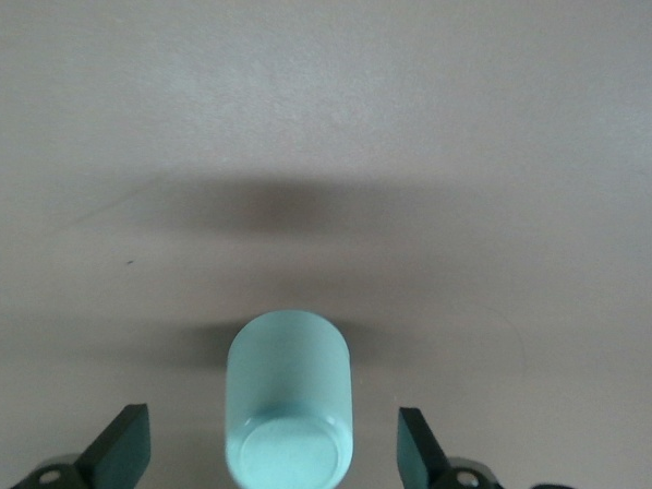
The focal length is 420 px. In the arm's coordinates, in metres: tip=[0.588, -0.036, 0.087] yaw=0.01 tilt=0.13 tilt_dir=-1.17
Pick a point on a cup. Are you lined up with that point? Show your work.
Cup: at (287, 420)
Where the gripper would land: (278, 396)
Offset right in the image ≈ 0.004 m
Offset up in the image ≈ -0.005 m
Image right, in the arm's axes = (cos(yaw), sin(yaw)) = (cos(0.01), sin(0.01)) = (1.000, 0.010)
Image up, in the arm's axes = (-sin(yaw), cos(yaw)) = (-0.010, 1.000)
Move = offset right × image right + offset up × image up = 0.004 × (1.000, 0.010) + (-0.005) × (-0.010, 1.000) = (0.004, -0.005) m
Goal = tip + move = (0.588, -0.036) + (0.004, -0.005) = (0.592, -0.041) m
Distance to move = √(0.004² + (-0.005)²) = 0.006 m
Lined up (within 0.02 m)? 0.006 < 0.02, so yes
